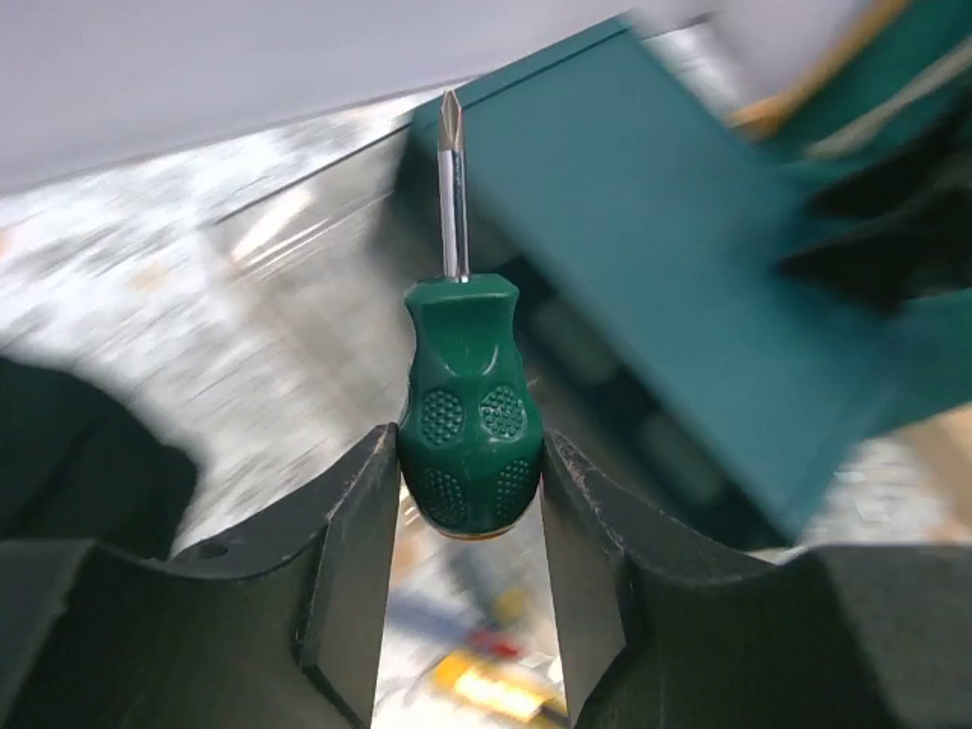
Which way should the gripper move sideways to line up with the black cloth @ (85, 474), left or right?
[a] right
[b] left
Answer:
[b] left
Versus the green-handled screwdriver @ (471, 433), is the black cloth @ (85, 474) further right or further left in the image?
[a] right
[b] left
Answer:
[b] left
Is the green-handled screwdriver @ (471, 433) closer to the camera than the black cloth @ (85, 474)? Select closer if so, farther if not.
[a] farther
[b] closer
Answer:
[b] closer
